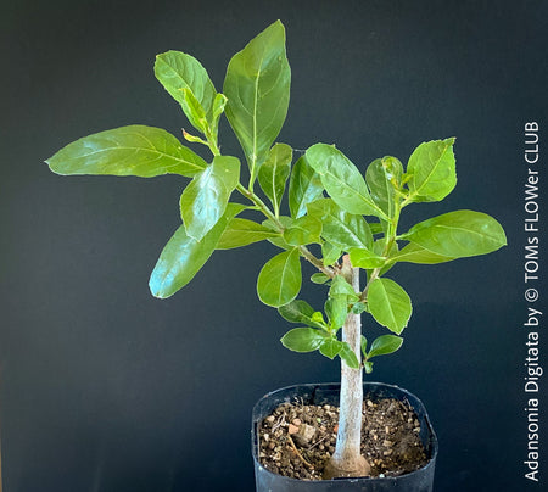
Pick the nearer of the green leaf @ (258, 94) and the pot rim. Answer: The green leaf
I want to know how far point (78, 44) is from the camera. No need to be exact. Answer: 20 inches
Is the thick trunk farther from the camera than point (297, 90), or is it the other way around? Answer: Point (297, 90)
